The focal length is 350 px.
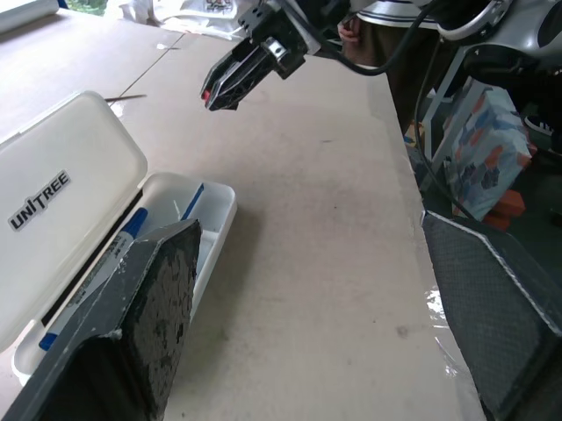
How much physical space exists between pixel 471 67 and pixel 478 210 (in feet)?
3.472

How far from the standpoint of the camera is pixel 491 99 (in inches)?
52.12

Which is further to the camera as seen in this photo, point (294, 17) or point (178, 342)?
point (294, 17)

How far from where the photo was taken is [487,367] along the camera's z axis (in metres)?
0.070

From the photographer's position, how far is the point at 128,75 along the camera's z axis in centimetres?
46.5

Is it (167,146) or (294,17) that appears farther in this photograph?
(167,146)

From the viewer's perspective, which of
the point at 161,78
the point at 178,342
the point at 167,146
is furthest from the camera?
the point at 161,78

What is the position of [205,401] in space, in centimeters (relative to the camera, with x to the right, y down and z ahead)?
(-4.5, 11.3, 20.3)

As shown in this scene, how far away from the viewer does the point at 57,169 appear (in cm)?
24.0

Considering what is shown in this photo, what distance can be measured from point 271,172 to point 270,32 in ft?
0.461

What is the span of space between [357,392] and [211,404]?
3.58 inches

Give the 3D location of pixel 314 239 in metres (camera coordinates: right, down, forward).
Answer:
(0.030, 0.025, 0.308)

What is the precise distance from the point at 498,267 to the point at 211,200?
27.8 centimetres

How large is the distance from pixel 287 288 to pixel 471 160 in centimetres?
131.1

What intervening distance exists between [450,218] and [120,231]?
249 mm

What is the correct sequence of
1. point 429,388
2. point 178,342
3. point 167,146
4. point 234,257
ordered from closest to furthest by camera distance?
point 178,342
point 429,388
point 234,257
point 167,146

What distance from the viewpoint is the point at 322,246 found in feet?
0.995

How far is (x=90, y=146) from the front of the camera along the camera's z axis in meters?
0.267

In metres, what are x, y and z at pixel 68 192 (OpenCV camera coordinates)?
(-0.152, -0.014, 0.245)

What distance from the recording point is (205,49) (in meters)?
0.581

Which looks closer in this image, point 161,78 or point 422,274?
point 422,274

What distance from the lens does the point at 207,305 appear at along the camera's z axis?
250 mm

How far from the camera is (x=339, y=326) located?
0.250 metres
